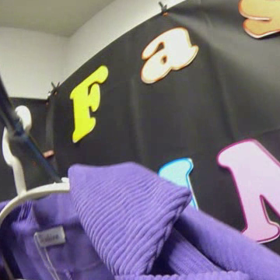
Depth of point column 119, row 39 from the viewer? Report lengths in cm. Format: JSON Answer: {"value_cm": 108.0}
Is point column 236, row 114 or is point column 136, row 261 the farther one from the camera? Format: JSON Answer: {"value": "point column 236, row 114"}
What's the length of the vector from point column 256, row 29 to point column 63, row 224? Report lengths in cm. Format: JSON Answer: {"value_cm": 73.2}
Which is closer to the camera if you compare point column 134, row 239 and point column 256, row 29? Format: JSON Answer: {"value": "point column 134, row 239"}
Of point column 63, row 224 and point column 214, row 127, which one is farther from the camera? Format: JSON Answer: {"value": "point column 214, row 127"}
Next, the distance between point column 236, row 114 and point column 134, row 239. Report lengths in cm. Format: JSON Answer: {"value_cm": 57.0}
